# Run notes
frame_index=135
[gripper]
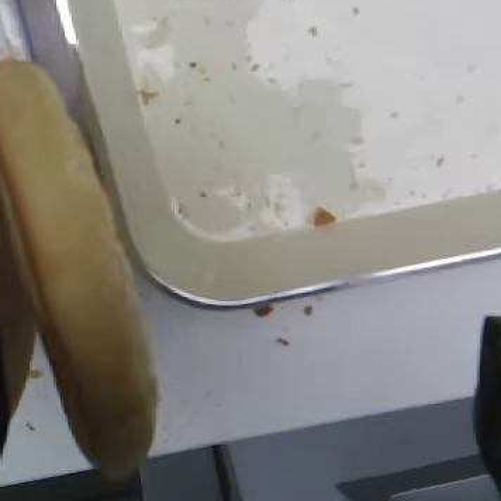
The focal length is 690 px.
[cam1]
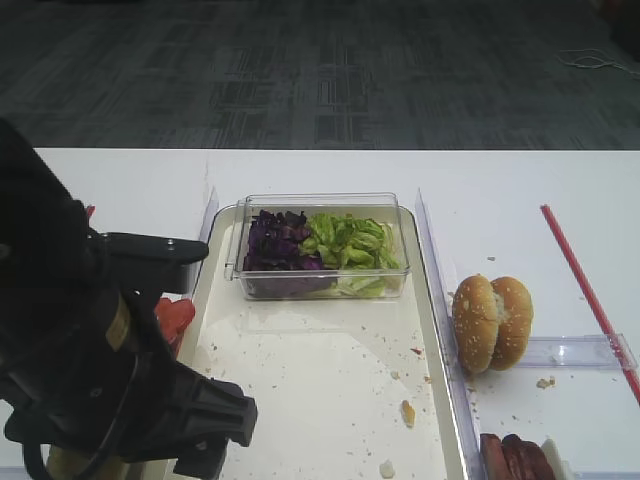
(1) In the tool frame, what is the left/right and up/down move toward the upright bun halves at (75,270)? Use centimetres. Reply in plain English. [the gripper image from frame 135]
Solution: 2.8 centimetres to the left and 2.0 centimetres up should do it.
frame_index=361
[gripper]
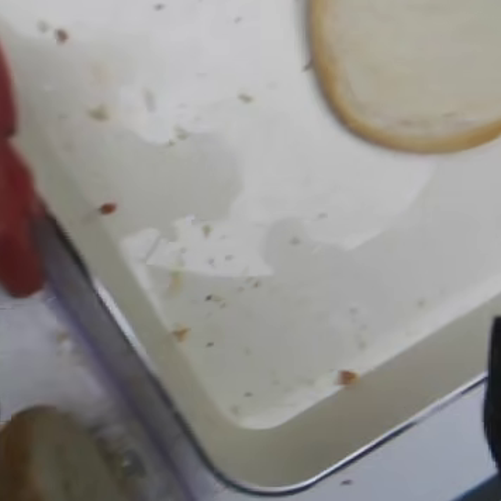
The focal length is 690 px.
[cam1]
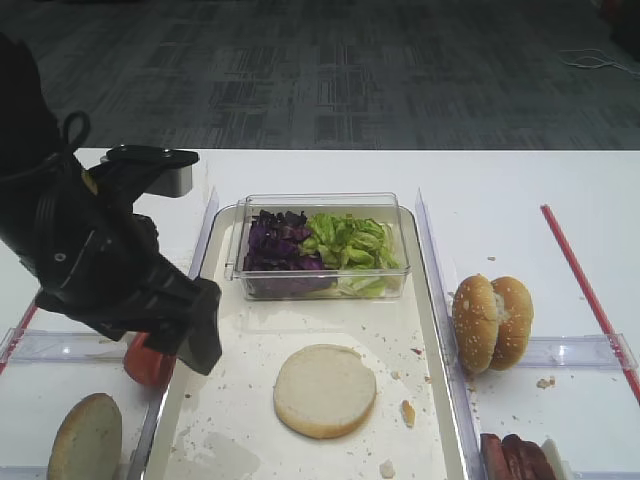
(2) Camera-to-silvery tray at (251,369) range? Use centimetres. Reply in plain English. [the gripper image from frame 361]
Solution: The silvery tray at (251,369) sits about 24.0 centimetres away.
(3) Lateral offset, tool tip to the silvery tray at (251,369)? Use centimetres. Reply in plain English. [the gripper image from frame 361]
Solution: Close to 0.4 centimetres to the right.
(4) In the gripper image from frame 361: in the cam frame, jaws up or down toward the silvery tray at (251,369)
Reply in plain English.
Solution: The answer is down.
